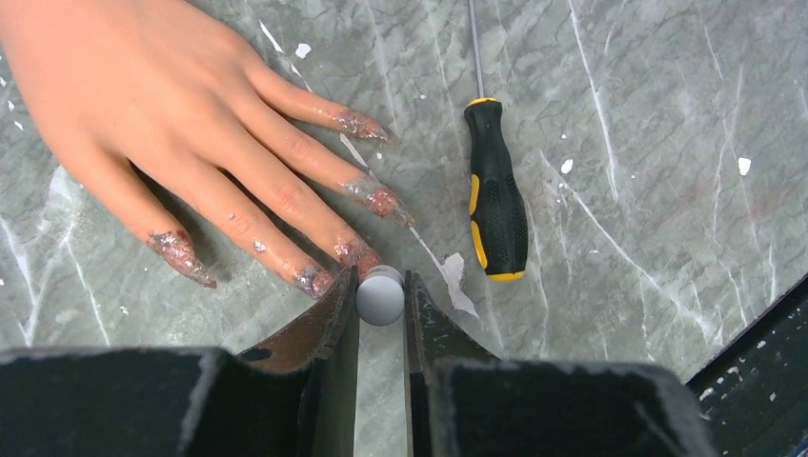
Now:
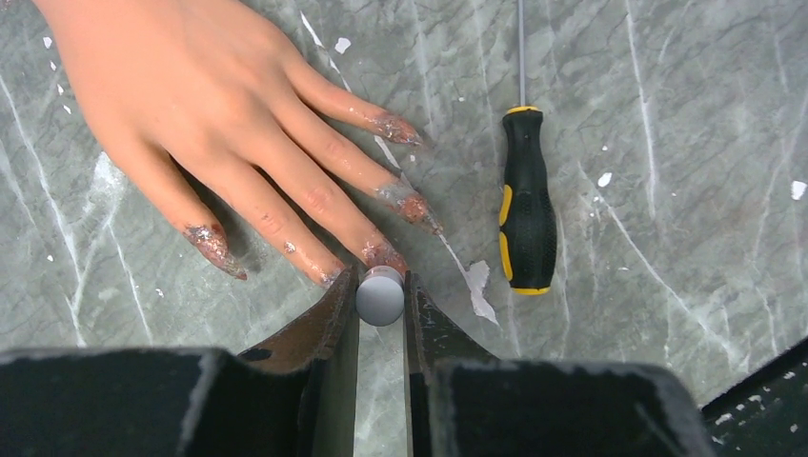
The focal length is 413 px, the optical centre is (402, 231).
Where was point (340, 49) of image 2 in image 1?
[301, 54]
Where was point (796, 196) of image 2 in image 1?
[743, 172]
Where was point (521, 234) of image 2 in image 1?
[492, 220]
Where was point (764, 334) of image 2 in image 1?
[733, 306]
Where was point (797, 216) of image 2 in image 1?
[747, 190]
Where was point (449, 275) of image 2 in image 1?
[425, 270]
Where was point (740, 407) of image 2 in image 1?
[720, 380]
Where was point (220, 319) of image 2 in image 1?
[190, 333]
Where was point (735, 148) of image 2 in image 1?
[683, 130]
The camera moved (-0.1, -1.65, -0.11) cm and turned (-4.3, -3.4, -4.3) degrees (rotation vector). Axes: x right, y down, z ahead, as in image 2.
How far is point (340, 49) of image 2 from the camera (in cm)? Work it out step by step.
Same point in image 1: (301, 54)
Lens distortion: small
Without the rotation = (301, 54) rotated by (4.3, 3.4, 4.3) degrees = (338, 12)
Shift in y = 12 - 49 = -37 px
Pixels from centre = 12 - 231 = -219 px
Depth = (focal length * move down - pixels from centre * move ahead) / shift = (413 * (-1.65) - (-219) * (-0.11)) / (-37) = (-681.45 - 24.09) / (-37) = -705.54 / (-37) = 19.1 cm
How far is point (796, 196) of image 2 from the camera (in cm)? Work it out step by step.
Same point in image 1: (743, 172)
Lens distortion: small
Without the rotation = (743, 172) rotated by (4.3, 3.4, 4.3) degrees = (796, 164)
Shift in y = 164 - 196 = -32 px
Pixels from centre = 164 - 231 = -67 px
Depth = (focal length * move down - pixels from centre * move ahead) / shift = (413 * (-1.65) - (-67) * (-0.11)) / (-32) = (-681.45 - 7.37) / (-32) = -688.82 / (-32) = 21.5 cm
